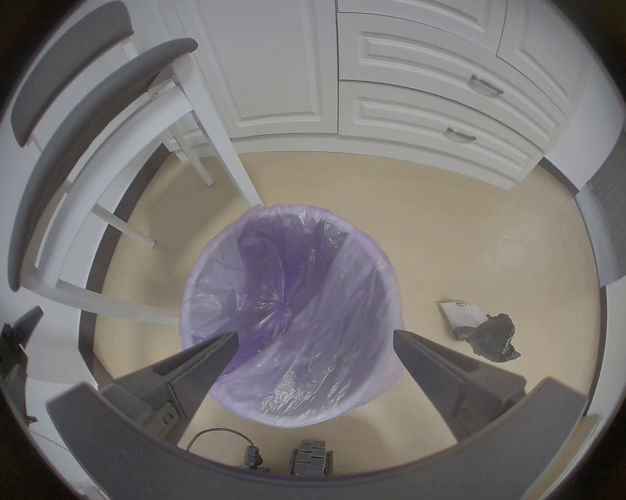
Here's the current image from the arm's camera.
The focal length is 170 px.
Q1. Looking at this photo, what's the depth of the spot at <204, 233>? Use a full sentence.
A1. Relative to the camera, the spot at <204, 233> sits at a depth of 48.9 cm.

Q2. Quick one: depth of the spot at <365, 270>? Use a full sentence.
A2. The estimated depth of the spot at <365, 270> from the camera is 16.9 cm.

Q3. How far does the camera sit from the spot at <253, 243>? Use a full sentence.
A3. From the viewpoint of this photo, the spot at <253, 243> is 20.5 cm away.

Q4. How far does the camera sit from the spot at <396, 124>? Use a full sentence.
A4. In this image, the depth of the spot at <396, 124> is roughly 41.1 cm.

Q5. The spot at <387, 112> closer than 89 cm to the lens? True or false?
A5. True.

Q6. Camera distance of the spot at <191, 134>? Use a full sentence.
A6. The distance from the camera to the spot at <191, 134> is 51.8 cm.

Q7. Give me the depth of the spot at <162, 289>. Use a full sentence.
A7. The distance from the camera to the spot at <162, 289> comes out to 42.6 cm.

Q8. Kindly provide the distance between the spot at <204, 233> and the spot at <253, 243>. Use a full sentence.
A8. The distance from the spot at <204, 233> to the spot at <253, 243> is 39.8 cm.

